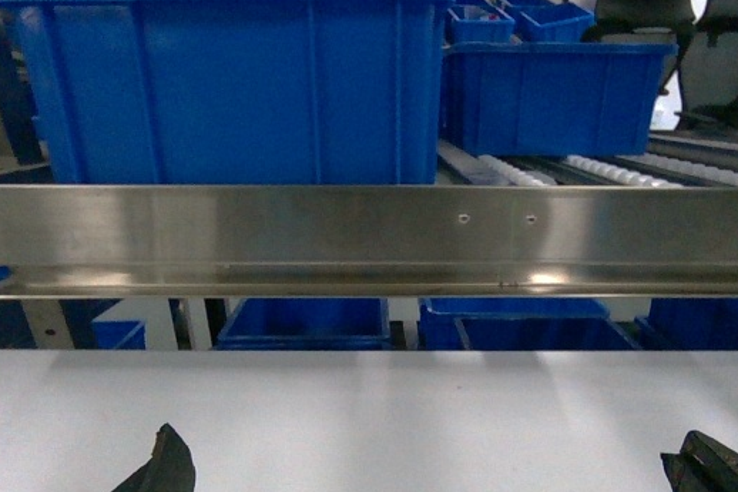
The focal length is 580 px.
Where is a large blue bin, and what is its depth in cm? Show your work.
Location: (297, 82)
Opposite edges: (32, 80), (438, 80)
Size in pixels = 438 - 32 = 406 px
Physical size: about 32.4 cm
Depth = focal length * physical size / size in pixels = 580 * 32.4 / 406 = 46.3 cm
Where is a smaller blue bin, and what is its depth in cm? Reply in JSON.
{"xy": [262, 324], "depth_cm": 155.0}
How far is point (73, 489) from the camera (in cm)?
42.8
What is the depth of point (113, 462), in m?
0.46
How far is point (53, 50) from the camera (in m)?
0.44
